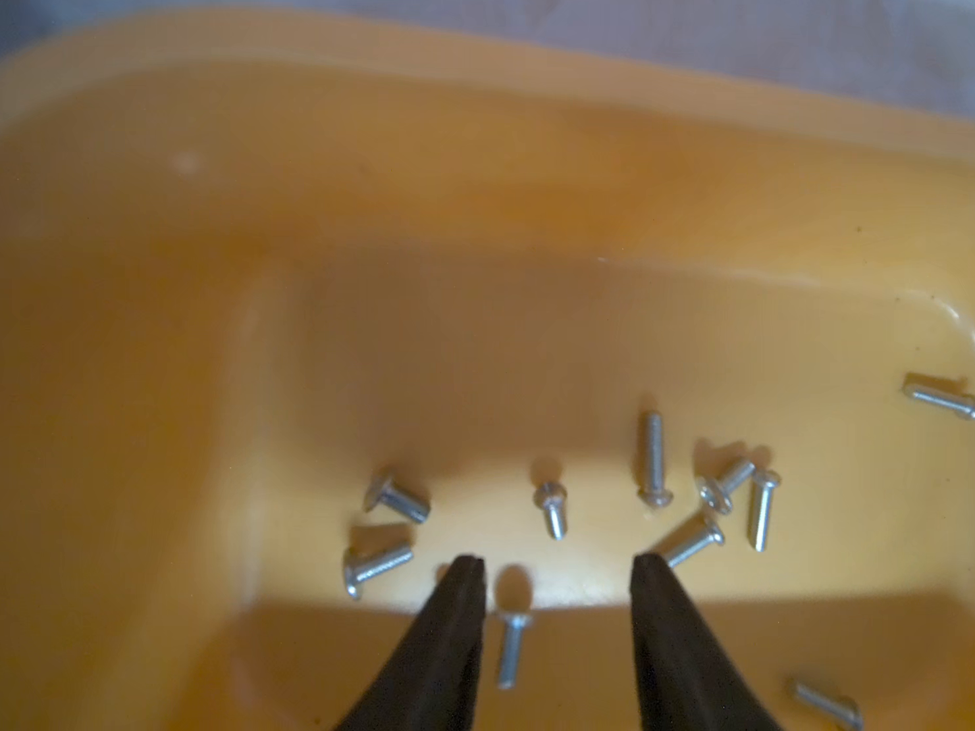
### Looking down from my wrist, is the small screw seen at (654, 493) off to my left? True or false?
False.

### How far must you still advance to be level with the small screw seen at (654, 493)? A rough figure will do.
3 centimetres.

